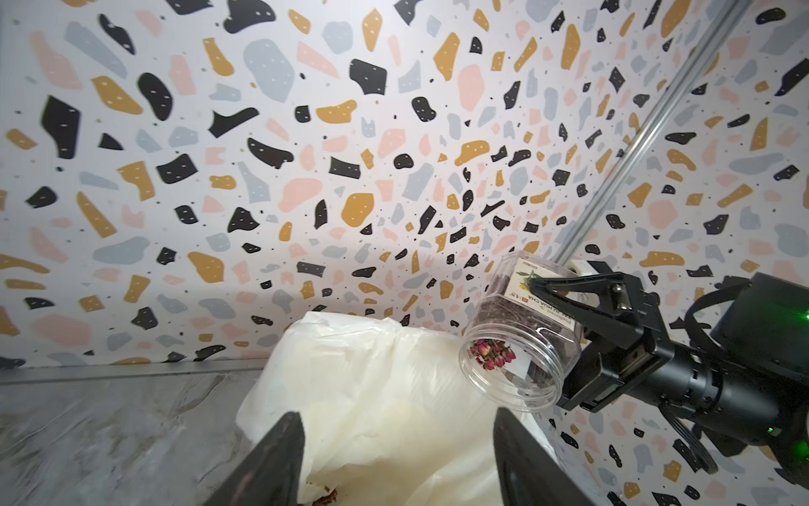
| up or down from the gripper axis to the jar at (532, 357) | Down. |
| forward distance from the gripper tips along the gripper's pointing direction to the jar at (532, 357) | 10.5 centimetres. |
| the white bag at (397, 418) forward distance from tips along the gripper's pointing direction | 17.6 centimetres. |
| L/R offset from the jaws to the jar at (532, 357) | 10.4 centimetres right. |
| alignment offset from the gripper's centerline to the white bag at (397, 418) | 0.3 centimetres left, 23.9 centimetres down. |
